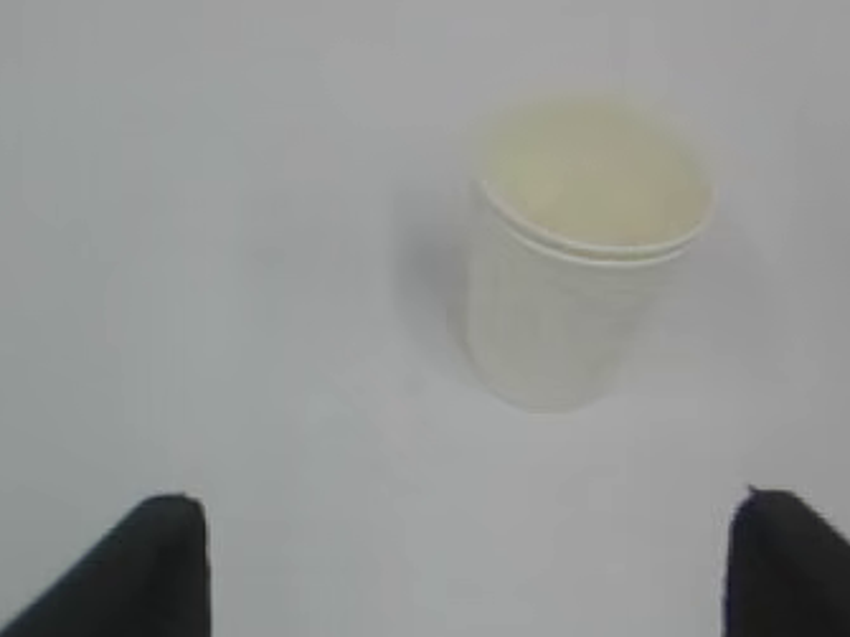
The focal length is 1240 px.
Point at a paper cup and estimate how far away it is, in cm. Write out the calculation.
Location: (589, 194)
Edge pixels: (480, 375), (634, 109)
Apparent size = sqrt((634 - 480)^2 + (375 - 109)^2) = 307 px
True size ≈ 9.9 cm
Distance = focal length * true size / apparent size = 1240 * 9.9 / 307 = 40.0 cm
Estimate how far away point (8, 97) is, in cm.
48.6
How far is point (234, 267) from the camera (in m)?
0.440
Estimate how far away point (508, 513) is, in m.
0.384
